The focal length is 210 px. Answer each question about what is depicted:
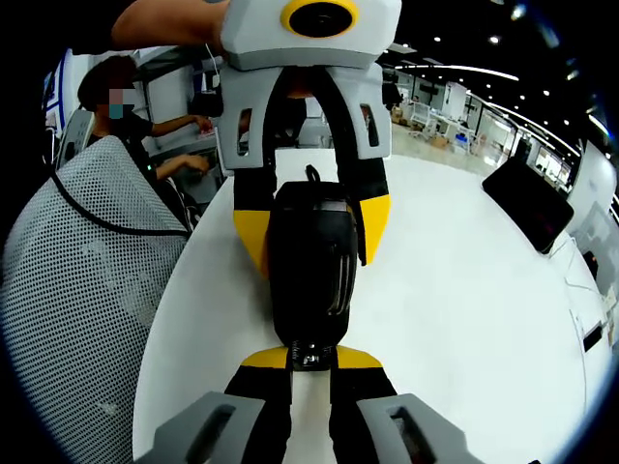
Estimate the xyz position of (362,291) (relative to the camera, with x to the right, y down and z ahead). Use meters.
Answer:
(0.041, 0.038, 0.161)

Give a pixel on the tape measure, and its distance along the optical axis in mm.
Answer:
(309, 261), 99 mm

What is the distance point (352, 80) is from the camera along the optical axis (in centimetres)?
8.3

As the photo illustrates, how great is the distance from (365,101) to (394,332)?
0.154 metres

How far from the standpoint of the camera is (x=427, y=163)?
0.386 m

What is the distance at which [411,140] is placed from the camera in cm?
287.4

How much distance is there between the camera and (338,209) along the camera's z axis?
0.322ft

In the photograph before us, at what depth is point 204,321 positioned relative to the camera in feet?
0.448

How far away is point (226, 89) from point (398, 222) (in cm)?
21.5

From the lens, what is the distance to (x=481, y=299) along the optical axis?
149mm

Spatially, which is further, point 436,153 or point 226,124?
point 436,153

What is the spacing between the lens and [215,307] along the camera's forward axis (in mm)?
146

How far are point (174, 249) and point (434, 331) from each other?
27.1 centimetres

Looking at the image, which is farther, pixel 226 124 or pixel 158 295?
pixel 158 295

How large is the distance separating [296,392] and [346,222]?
0.108 m

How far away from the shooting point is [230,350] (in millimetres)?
123

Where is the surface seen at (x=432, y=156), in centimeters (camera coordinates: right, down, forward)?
(178.6, -131.6, 243.0)

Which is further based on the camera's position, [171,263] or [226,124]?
[171,263]
